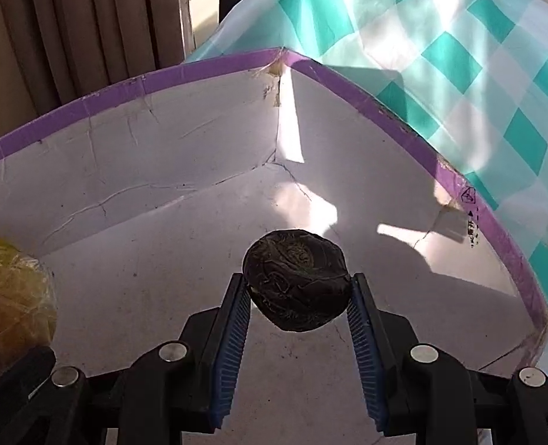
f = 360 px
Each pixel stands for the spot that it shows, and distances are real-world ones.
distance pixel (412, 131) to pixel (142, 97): 0.172 meters
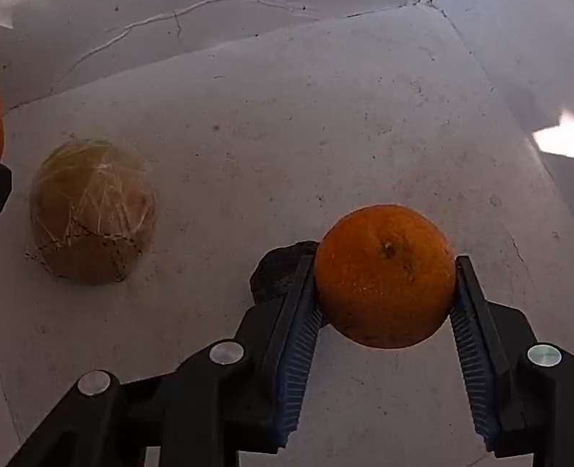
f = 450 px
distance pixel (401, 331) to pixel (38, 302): 0.160 meters
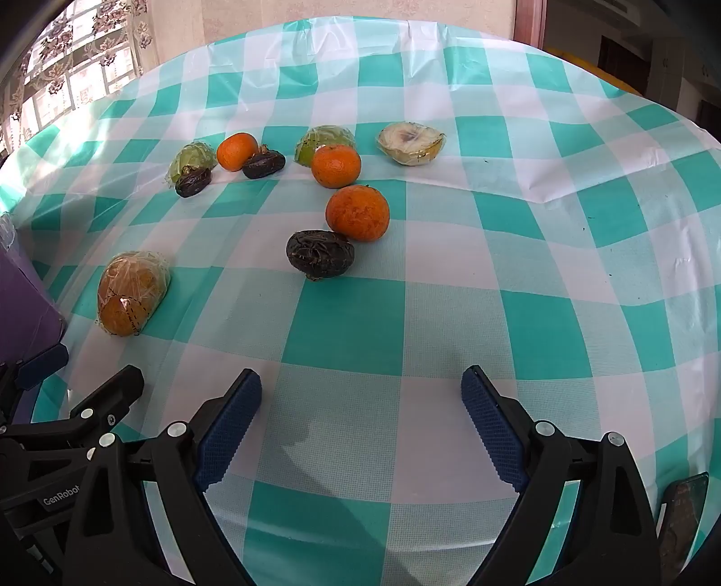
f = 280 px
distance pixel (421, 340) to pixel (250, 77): 0.399 meters
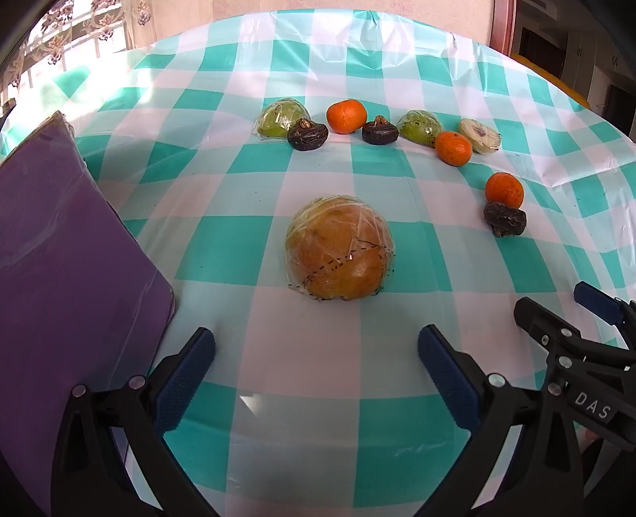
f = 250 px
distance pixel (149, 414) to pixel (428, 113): 0.342 meters
